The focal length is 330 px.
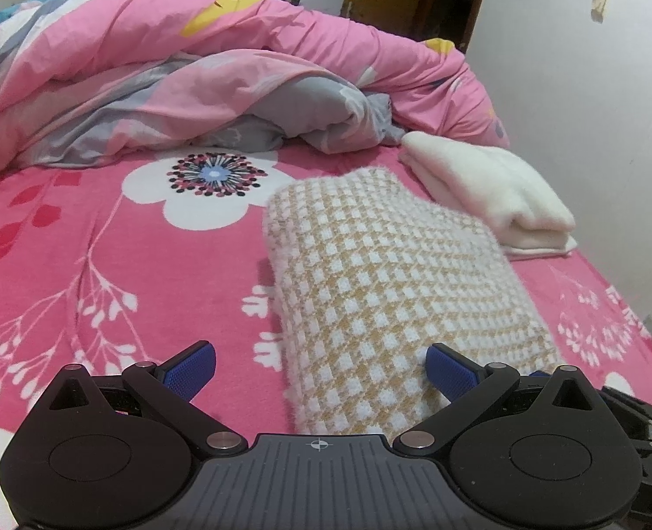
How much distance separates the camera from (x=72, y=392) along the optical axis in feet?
0.23

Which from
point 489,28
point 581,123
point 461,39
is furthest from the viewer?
point 461,39

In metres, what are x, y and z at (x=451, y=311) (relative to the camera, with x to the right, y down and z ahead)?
(0.073, 0.027, 0.179)

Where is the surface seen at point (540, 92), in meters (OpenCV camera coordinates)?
(1.045, -0.837, 1.173)

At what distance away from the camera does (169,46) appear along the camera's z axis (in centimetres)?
36.2

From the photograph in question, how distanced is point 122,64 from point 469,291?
0.52m

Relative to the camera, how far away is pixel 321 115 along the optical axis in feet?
1.43

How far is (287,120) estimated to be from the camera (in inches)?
18.00

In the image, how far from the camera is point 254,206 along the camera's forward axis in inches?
14.74

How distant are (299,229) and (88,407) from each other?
17.6cm

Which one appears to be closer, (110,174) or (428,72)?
(110,174)

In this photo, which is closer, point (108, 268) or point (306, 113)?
point (108, 268)

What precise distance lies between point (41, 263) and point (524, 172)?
2.187 feet

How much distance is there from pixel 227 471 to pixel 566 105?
1.67 m

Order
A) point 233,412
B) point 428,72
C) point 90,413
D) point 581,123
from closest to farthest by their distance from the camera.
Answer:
point 90,413 → point 233,412 → point 428,72 → point 581,123

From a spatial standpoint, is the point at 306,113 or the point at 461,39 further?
the point at 461,39

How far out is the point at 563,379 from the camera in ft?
0.24

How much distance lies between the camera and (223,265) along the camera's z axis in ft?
0.94

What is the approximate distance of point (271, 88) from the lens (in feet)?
1.31

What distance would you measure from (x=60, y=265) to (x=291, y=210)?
0.751 feet

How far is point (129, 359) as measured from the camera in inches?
7.49

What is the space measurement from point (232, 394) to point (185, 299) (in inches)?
3.67

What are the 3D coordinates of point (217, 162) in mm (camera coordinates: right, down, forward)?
(-156, -148, 439)
